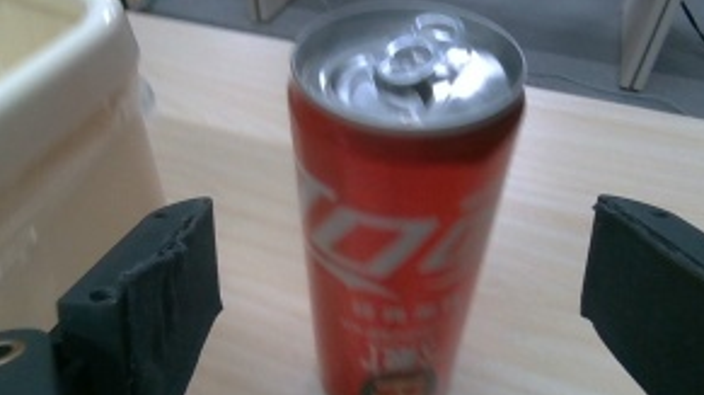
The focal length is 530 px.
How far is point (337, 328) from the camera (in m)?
0.163
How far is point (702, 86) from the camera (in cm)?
150.4
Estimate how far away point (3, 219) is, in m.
0.117
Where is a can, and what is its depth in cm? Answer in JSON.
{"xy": [407, 69], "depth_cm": 12.1}
